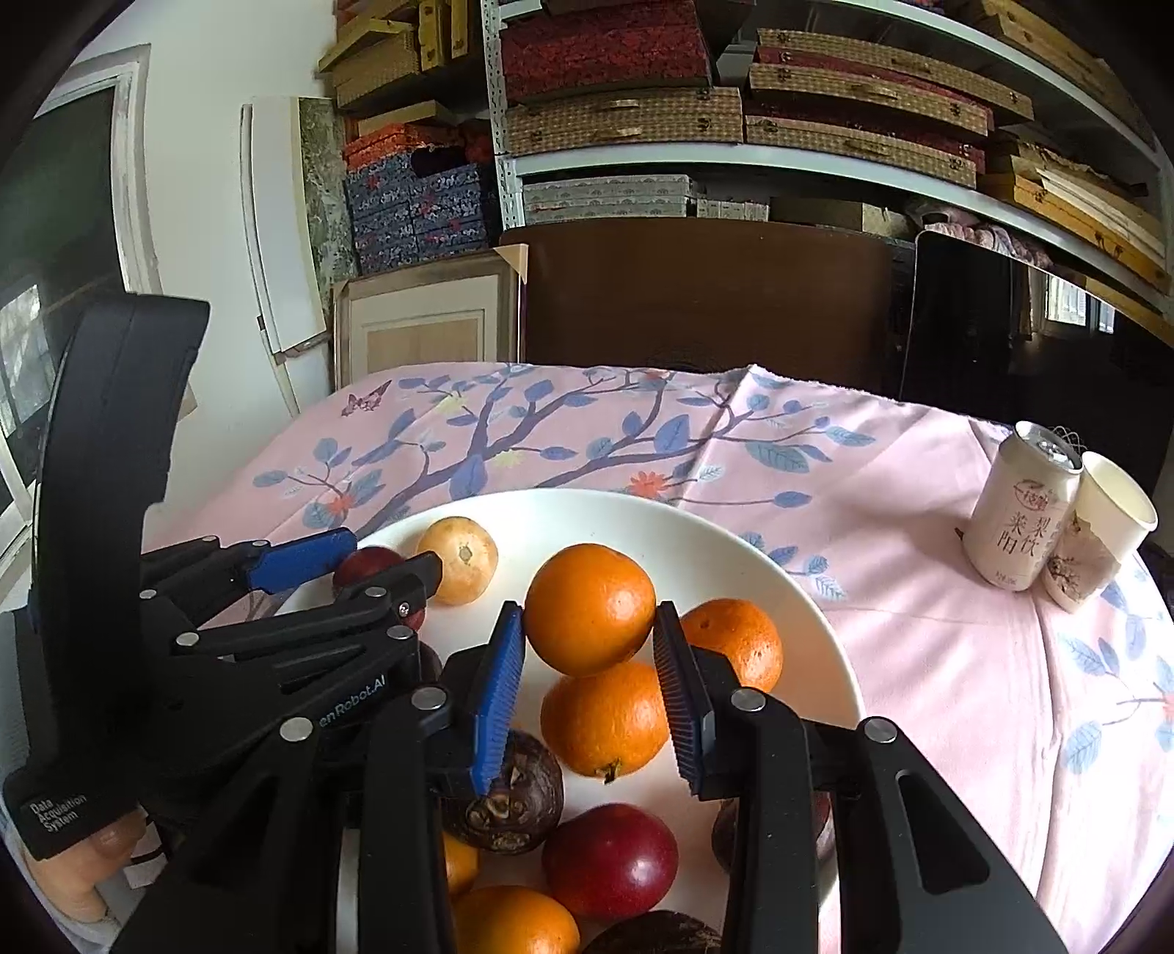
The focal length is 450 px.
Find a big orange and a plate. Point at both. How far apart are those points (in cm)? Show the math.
Big orange: pixel (588, 610), depth ≈ 10.9 cm
Plate: pixel (695, 561), depth ≈ 21.2 cm
Offset across the image ≈ 5.1 cm
Depth offset = 21.2 − 10.9 = 10.3 cm
Distance = √(offset across the image² + depth offset²) = √(5.1² + 10.3²) = 11.5 cm
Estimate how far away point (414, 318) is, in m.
1.065
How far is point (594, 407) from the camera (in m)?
0.376
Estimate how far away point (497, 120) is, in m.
0.773
